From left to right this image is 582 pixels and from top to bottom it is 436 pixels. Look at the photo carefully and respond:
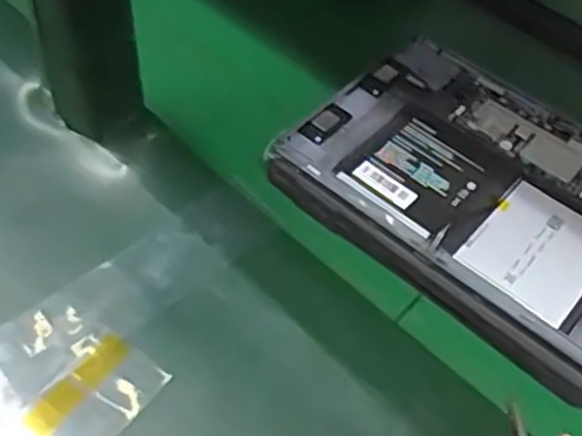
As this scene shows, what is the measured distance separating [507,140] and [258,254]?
18.9 cm

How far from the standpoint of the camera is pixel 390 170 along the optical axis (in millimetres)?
497

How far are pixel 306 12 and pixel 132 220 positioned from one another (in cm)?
27.0

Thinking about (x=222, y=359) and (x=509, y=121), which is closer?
(x=222, y=359)

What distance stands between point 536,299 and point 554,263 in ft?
0.098

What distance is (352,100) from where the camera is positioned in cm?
53.4

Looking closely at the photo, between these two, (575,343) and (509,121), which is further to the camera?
(509,121)

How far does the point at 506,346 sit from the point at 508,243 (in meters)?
0.064

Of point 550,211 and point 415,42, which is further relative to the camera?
point 415,42

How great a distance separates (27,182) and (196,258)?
129 millimetres

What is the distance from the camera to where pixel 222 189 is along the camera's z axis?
496 millimetres

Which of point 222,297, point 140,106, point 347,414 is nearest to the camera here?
point 347,414

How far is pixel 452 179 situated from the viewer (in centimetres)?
49.1

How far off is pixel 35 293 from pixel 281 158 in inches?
6.58

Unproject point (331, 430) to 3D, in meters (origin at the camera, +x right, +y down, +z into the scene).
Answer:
(0.022, 0.110, 0.414)

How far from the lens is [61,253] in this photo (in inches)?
18.78

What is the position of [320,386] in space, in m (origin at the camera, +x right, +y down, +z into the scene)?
(0.017, 0.091, 0.429)

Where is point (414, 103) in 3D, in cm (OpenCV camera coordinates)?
(8.9, -8.2, 53.4)

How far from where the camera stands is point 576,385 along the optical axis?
1.353 feet

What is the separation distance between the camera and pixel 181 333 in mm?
450

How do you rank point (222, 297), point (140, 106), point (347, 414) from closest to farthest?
point (347, 414), point (222, 297), point (140, 106)

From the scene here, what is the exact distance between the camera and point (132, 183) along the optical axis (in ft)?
1.660

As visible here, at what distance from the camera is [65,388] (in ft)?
1.428
